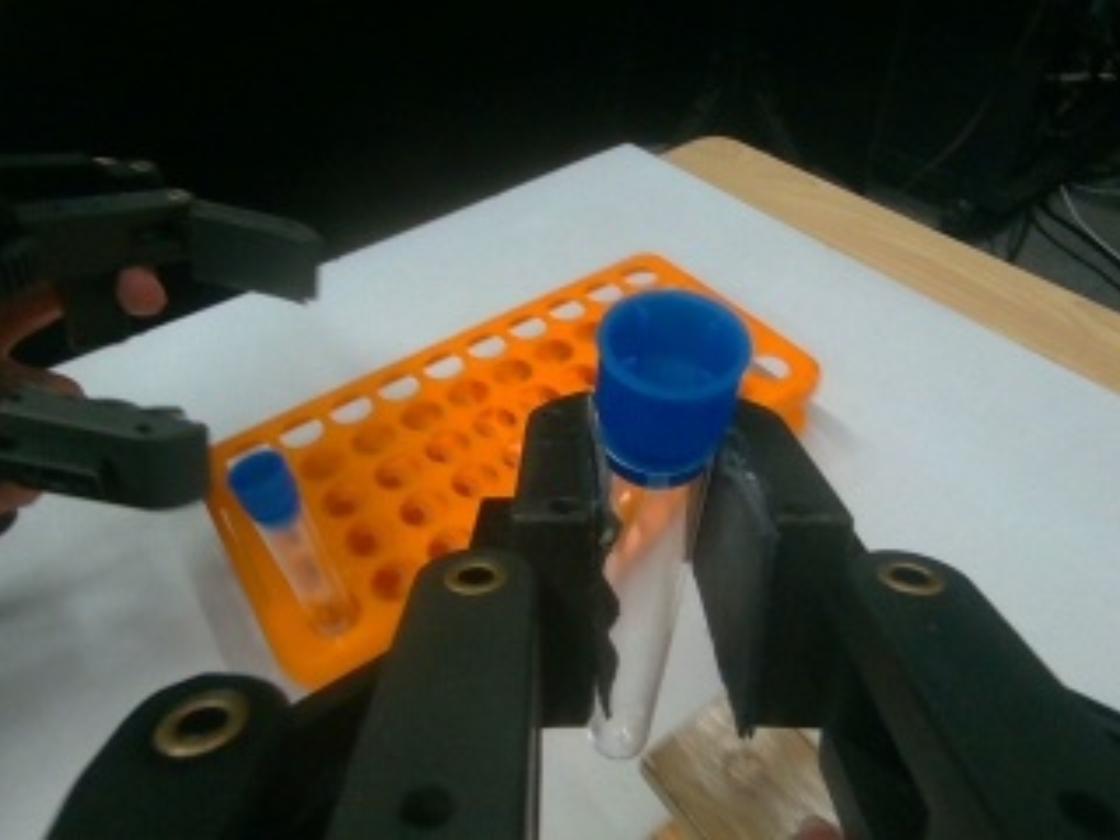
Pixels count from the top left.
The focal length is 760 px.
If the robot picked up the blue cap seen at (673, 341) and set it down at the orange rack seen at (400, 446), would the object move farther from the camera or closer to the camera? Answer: farther
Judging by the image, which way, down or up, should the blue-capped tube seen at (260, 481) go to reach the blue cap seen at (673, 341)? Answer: up
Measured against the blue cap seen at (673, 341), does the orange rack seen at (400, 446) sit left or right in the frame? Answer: left
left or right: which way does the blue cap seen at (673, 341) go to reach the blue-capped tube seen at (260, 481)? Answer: left
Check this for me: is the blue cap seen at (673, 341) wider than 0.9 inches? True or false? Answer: false
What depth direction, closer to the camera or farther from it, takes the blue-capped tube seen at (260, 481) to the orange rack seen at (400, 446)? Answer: farther
